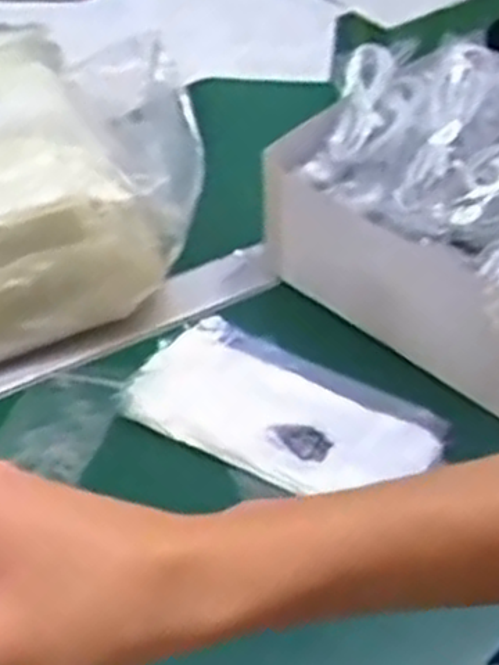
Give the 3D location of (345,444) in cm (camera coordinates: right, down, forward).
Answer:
(5.3, 6.2, 55.8)

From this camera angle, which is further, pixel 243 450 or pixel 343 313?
pixel 343 313

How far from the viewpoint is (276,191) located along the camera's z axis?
0.637 metres

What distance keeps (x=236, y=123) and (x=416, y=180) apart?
1.311 ft

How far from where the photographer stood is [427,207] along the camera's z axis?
56.8cm

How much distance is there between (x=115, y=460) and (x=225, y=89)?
0.451 metres

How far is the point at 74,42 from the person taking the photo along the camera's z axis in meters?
1.067

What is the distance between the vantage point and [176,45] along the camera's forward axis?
107.3cm

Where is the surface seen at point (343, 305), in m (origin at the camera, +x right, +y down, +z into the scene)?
(0.059, -0.017, 0.637)

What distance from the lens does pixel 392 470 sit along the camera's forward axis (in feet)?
1.802

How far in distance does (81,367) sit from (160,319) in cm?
7.7

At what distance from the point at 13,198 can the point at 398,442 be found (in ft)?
0.843

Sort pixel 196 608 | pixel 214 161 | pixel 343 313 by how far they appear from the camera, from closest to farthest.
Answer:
pixel 196 608, pixel 343 313, pixel 214 161

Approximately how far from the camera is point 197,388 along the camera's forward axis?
586 millimetres

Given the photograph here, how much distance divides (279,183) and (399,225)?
8.9 centimetres

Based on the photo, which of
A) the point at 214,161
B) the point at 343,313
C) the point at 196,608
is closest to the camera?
the point at 196,608

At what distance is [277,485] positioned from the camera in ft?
1.814

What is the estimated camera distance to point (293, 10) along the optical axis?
1026 millimetres

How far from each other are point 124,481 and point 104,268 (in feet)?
0.423

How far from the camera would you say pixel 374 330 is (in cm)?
63.3

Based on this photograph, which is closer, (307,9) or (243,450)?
(243,450)

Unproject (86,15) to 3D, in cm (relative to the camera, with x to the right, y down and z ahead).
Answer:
(-17.1, -33.1, 105.5)

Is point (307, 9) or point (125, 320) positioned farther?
point (307, 9)
